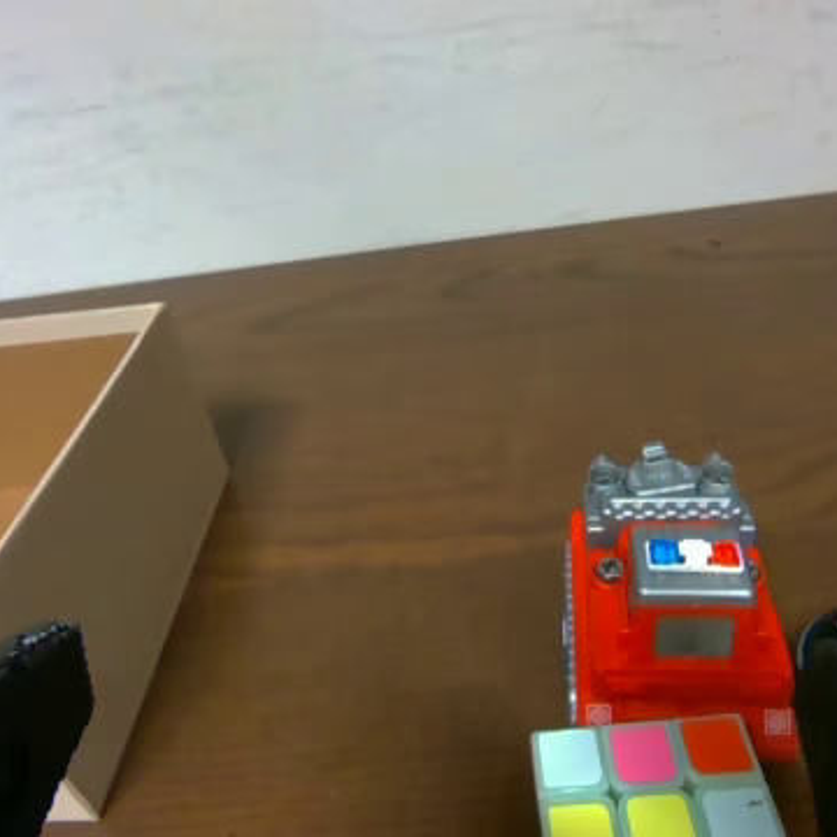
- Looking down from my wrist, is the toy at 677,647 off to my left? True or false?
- False.
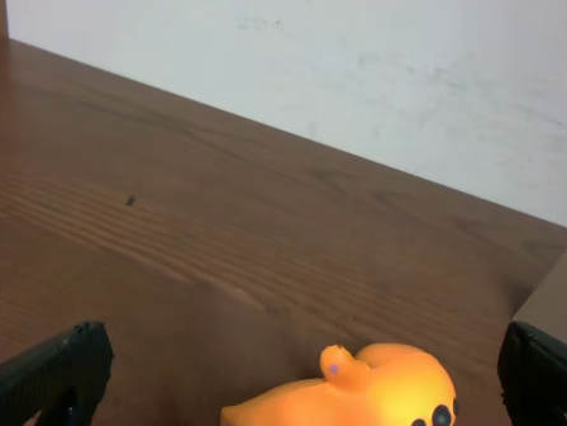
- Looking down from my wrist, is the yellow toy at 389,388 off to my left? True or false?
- False.
